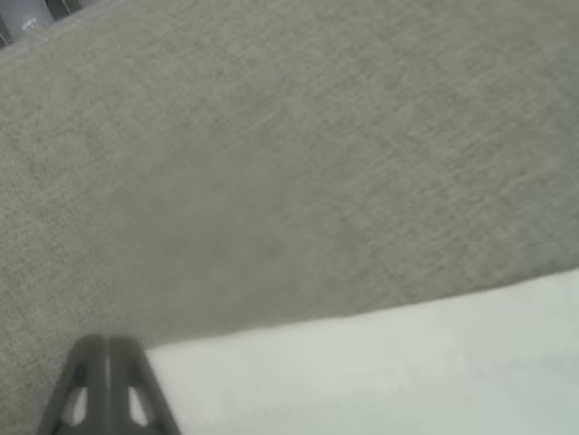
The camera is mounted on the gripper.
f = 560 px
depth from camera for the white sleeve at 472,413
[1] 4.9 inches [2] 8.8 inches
1
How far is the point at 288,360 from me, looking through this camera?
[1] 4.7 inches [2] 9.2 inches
1
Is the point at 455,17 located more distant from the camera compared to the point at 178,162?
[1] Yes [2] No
1
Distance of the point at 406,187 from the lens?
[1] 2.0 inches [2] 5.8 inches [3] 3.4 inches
2
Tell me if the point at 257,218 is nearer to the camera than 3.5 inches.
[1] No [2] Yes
1
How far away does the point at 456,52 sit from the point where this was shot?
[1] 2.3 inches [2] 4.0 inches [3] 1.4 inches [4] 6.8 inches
4
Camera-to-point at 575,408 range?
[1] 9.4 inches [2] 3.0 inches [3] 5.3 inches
3
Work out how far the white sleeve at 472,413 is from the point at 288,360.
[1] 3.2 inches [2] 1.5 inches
2
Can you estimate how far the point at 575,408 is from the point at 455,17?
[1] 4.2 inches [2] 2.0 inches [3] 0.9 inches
1
